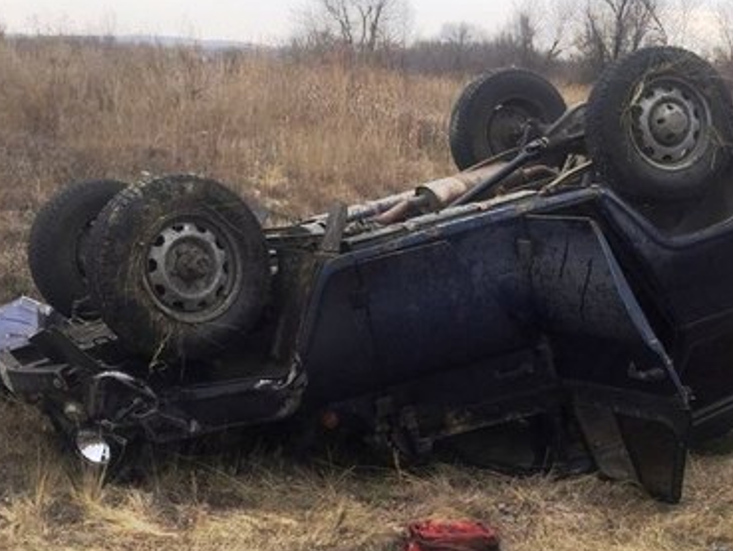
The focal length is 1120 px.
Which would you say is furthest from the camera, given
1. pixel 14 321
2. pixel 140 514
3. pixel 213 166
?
pixel 213 166

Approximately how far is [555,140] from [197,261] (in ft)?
6.53

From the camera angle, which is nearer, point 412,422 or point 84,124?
point 412,422

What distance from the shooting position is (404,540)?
158 inches

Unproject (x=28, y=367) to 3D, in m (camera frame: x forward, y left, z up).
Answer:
(4.74, 1.39, -0.38)

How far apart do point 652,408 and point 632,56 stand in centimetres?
163

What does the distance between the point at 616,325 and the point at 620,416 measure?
1.35 feet

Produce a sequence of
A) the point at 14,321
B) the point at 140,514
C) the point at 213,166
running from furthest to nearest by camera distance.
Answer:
the point at 213,166 → the point at 14,321 → the point at 140,514

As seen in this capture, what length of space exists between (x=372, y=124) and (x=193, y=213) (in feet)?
25.8

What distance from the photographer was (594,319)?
4498 mm

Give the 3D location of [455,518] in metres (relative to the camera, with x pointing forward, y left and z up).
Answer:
(4.28, -0.35, -0.94)

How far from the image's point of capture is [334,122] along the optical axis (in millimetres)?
12174

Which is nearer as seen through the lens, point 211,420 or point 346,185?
point 211,420

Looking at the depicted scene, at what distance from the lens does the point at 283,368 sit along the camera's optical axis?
15.3 ft

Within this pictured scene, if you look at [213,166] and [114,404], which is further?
[213,166]

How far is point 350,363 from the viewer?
4.61 m

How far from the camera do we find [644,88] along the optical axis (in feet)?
16.5

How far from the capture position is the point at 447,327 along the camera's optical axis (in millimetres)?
4675

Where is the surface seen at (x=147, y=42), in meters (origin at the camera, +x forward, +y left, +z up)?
(14.49, 2.71, 2.90)

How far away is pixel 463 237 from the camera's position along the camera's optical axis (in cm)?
465

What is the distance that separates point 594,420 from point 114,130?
7415 millimetres

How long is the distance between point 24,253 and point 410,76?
27.5 ft

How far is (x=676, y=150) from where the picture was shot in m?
5.10
